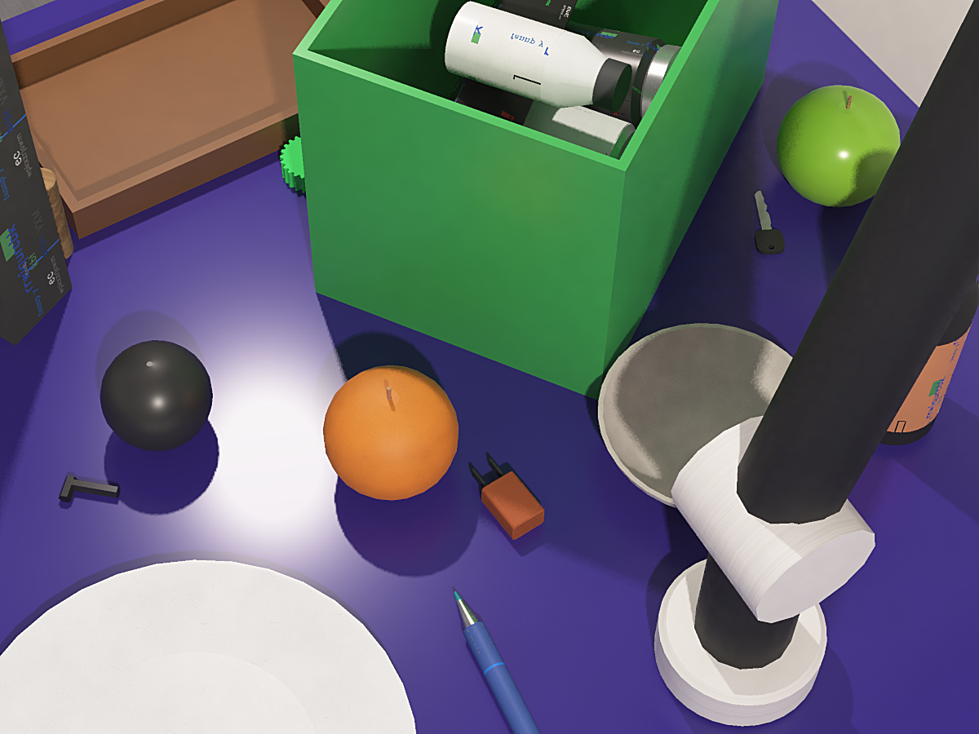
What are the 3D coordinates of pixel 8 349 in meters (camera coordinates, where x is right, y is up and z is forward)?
(-0.305, 0.011, 1.224)

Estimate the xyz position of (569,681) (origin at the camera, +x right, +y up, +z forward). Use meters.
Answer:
(0.045, -0.179, 1.099)

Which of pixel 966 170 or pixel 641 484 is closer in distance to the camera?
pixel 966 170

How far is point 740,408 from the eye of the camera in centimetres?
120.2

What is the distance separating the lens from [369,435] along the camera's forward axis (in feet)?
3.64

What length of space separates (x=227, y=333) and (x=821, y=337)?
0.48 meters

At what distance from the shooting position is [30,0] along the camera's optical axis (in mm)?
2317

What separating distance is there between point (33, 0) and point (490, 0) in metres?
1.12

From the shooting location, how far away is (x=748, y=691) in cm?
105.9

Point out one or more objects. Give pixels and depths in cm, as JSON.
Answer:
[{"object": "plug", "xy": [510, 502], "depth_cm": 114.7}, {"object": "key", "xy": [766, 232], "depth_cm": 128.4}]

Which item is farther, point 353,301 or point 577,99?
point 353,301

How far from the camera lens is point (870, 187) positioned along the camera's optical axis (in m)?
1.26

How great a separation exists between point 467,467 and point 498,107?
22.6cm

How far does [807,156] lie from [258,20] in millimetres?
412

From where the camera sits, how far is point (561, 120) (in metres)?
1.24

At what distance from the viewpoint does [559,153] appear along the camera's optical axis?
3.413 ft

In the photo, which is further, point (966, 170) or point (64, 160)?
point (64, 160)

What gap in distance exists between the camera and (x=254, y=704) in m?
1.08
